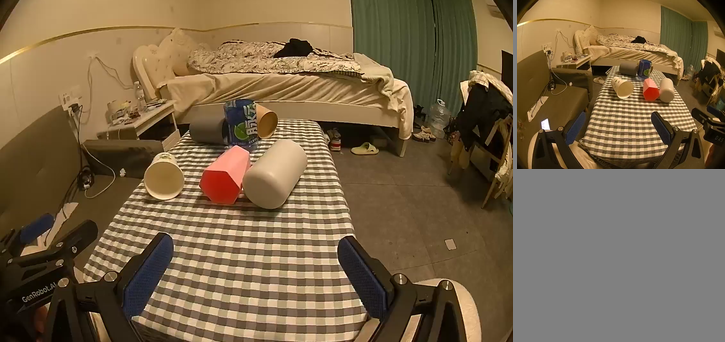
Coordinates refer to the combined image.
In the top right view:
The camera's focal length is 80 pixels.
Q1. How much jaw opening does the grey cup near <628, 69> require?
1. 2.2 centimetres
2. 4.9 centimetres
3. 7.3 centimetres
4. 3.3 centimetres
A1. 3. 7.3 centimetres

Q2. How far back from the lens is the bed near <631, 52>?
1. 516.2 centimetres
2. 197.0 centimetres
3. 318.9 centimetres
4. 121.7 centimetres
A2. 4. 121.7 centimetres

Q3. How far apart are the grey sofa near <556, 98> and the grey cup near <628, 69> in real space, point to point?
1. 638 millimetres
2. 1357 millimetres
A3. 1. 638 millimetres

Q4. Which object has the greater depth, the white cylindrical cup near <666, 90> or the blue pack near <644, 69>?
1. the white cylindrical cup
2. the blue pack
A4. 2. the blue pack

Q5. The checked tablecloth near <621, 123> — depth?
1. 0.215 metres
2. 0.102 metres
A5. 1. 0.215 metres

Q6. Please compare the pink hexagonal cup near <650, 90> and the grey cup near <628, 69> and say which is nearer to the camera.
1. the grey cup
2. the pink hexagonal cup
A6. 2. the pink hexagonal cup

